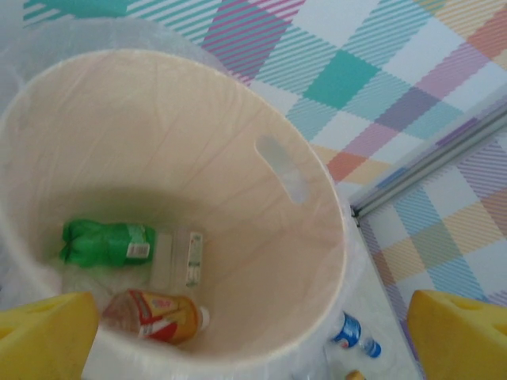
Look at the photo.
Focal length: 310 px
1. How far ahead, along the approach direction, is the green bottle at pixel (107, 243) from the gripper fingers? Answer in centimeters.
Approximately 26 cm
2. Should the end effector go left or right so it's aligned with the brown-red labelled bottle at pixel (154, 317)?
Left
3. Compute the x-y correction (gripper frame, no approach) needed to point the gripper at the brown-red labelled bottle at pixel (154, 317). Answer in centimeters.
Left 9 cm, then down 18 cm
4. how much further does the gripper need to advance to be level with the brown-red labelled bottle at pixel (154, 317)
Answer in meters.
Approximately 0.15 m
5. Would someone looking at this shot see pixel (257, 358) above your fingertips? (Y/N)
N
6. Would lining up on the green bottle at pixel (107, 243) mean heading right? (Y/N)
N
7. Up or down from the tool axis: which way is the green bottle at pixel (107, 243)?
Down
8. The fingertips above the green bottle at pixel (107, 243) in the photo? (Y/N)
N
